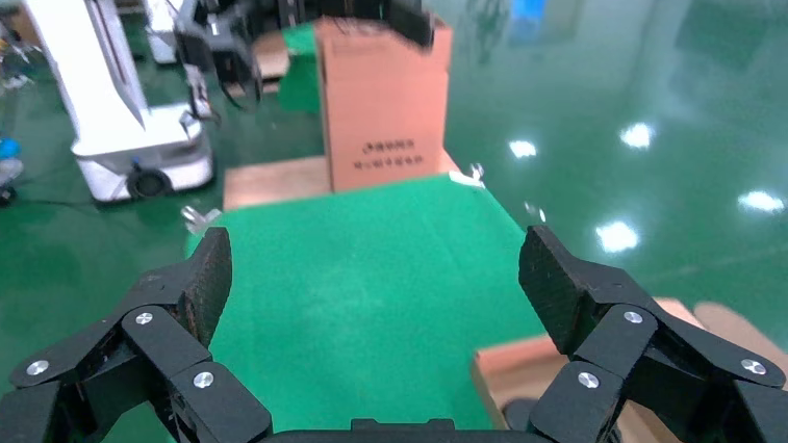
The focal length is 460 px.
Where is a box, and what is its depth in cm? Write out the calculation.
Position in the image: (381, 77)
Endpoints: (321, 105), (446, 105)
Span in pixels = 446 − 321 = 125 px
Real span ≈ 40.4 cm
Distance = focal length × real span / span in pixels = 460 × 40.4 / 125 = 148.7 cm
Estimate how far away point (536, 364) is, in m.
0.57
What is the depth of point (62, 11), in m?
1.71
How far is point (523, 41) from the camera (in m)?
3.19
